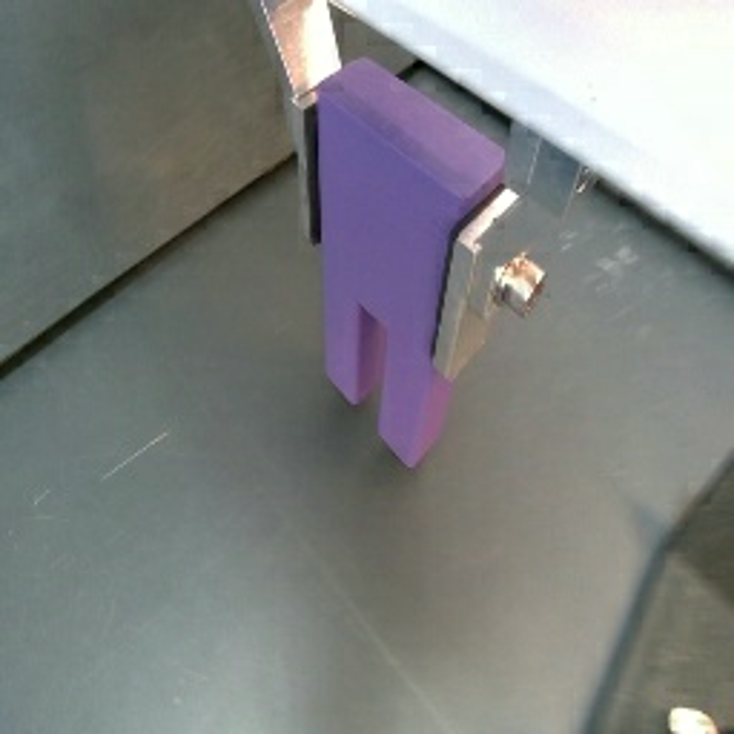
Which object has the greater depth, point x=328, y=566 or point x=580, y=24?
Point x=328, y=566 sits farther back.
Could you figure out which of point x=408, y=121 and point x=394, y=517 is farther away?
The more distant is point x=394, y=517.
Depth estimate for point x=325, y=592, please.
Somewhere near 17.4 cm.
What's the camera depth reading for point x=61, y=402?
20.3 cm, roughly.
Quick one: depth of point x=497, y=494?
Depth: 19.6 cm.
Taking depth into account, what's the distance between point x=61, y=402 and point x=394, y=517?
Best guess: 15.5 cm.
